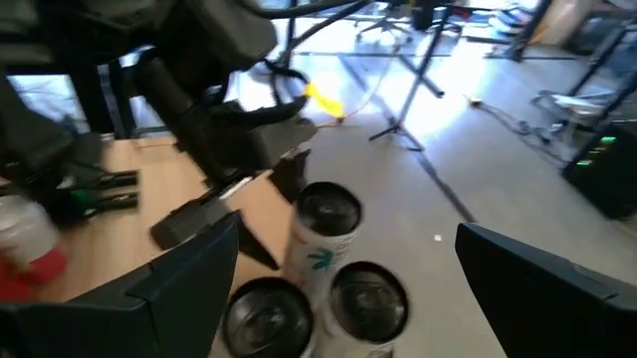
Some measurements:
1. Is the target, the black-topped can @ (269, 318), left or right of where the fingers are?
Going by the photo, left.
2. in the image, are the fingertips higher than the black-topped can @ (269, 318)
Yes.
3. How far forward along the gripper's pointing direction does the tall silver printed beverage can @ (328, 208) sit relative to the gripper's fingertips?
It's 12.8 cm.
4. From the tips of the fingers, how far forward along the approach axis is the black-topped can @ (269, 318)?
Approx. 4.8 cm.
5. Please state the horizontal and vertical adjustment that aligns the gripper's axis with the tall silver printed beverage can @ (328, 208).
Shift 0.8 cm to the left and 5.3 cm down.
